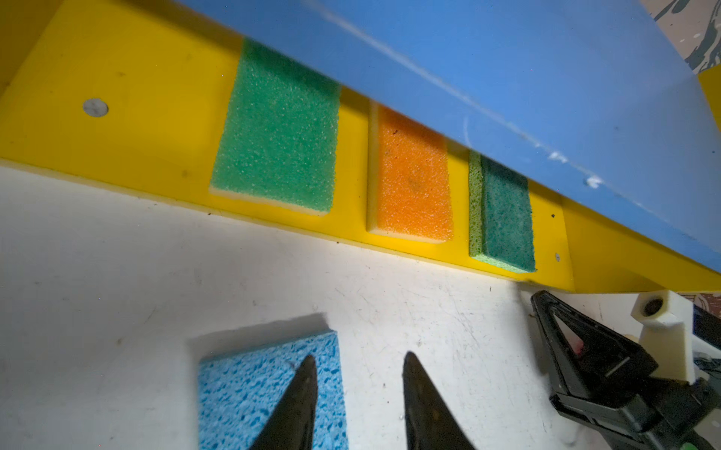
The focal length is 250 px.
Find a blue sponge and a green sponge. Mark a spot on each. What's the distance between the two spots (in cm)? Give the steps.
Blue sponge: at (244, 381), depth ≈ 13.2 cm
Green sponge: at (276, 150), depth ≈ 15.2 cm
Gap across the image ≈ 11.8 cm
Depth gap = 15.2 - 13.2 = 2.0 cm
Distance = √(gap across the image² + depth gap²) = √(11.8² + 2.0²) = 12.0 cm
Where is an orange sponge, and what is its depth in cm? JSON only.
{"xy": [409, 191], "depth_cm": 19.2}
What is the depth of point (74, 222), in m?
0.128
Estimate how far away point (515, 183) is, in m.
0.265
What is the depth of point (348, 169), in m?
0.197
